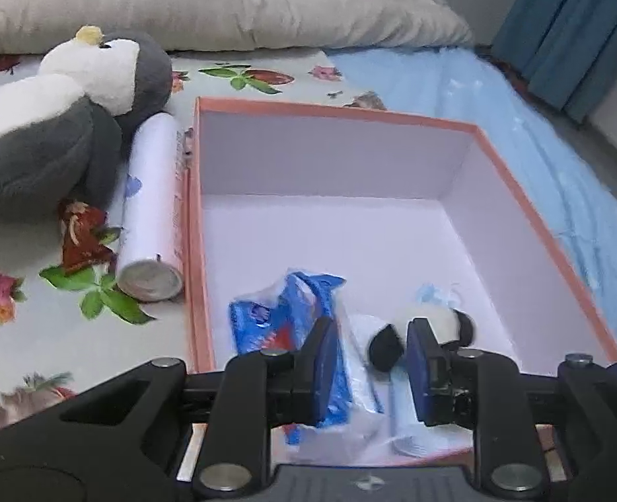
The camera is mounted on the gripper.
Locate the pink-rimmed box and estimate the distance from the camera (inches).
column 335, row 111, 18.6 in

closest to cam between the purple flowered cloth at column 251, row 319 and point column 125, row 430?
I don't see any purple flowered cloth in this image.

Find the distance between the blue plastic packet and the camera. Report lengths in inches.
15.6 in

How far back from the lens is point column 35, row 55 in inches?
22.9 in

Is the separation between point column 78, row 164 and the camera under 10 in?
no

